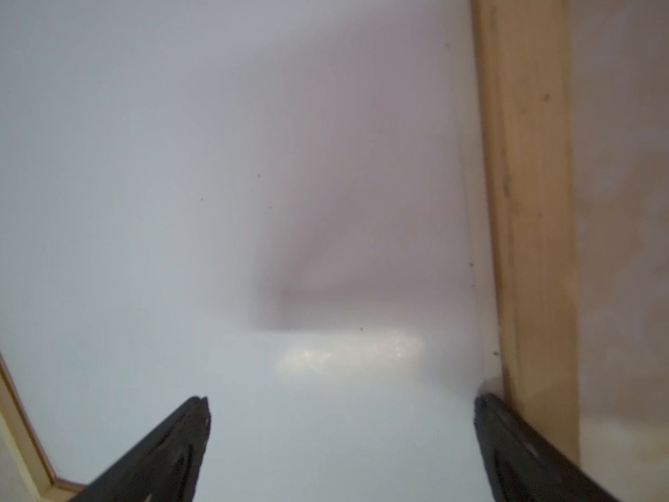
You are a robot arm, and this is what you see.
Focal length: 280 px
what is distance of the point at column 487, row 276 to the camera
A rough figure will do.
0.09 m.
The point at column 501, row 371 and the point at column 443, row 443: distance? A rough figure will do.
0.04 m.
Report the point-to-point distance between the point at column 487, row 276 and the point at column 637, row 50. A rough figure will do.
0.06 m.
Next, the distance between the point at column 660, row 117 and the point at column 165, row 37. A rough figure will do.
0.16 m.
